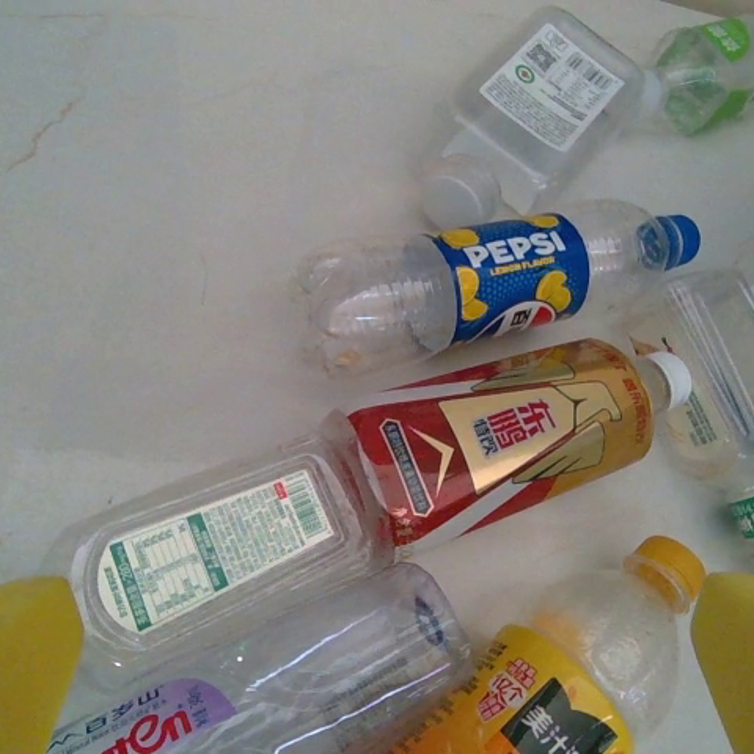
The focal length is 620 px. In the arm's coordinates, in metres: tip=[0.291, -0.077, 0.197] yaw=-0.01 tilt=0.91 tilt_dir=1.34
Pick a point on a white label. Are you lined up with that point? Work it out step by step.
White label: at (552, 87)
Going straight down, the gripper lands at: (278, 639)
Error right in the image ≈ 0.137 m
Error up in the image ≈ 0.293 m
Image right, in the arm's axes = (cos(yaw), sin(yaw)) = (cos(-0.01), sin(-0.01)) = (1.000, -0.010)
Image up, in the arm's axes = (-sin(yaw), cos(yaw)) = (0.010, 1.000)
Move = error right * image right + error up * image up = 0.137 * (1.000, -0.010) + 0.293 * (0.010, 1.000) = (0.140, 0.292) m
Goal = tip + move = (0.291, -0.077) + (0.140, 0.292) = (0.431, 0.215) m
Length of the move = sqrt(0.140^2 + 0.292^2) = 0.324 m
Lined up (within 0.02 m)? 0.324 >= 0.02, so no
